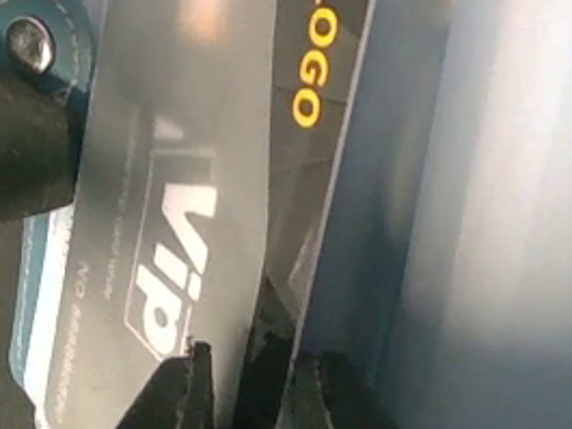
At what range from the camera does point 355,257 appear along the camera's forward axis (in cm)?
8.9

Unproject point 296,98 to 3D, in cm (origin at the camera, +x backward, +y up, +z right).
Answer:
(-8.9, 1.2, 0.1)

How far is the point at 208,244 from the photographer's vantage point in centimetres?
10.1

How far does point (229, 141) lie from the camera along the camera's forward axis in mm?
97

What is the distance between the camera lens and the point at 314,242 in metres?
0.088

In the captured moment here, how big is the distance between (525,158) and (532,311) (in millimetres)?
14

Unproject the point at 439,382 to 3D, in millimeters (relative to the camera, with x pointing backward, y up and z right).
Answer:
(-90, -17, 15)

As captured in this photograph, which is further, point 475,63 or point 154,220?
point 154,220

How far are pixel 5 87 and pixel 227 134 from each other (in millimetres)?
45

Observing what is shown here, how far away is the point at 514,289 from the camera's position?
83 mm

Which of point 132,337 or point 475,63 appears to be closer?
point 475,63

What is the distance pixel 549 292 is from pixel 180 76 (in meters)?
0.050

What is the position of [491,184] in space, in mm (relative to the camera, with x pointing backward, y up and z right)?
(-83, 3, 20)

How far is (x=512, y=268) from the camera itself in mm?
83

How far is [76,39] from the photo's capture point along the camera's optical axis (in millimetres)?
122

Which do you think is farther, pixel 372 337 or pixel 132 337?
pixel 132 337

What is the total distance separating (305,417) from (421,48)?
0.037 metres

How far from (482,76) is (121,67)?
52 millimetres

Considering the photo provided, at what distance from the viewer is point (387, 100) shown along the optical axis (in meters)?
0.084

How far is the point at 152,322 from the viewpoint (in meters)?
0.111
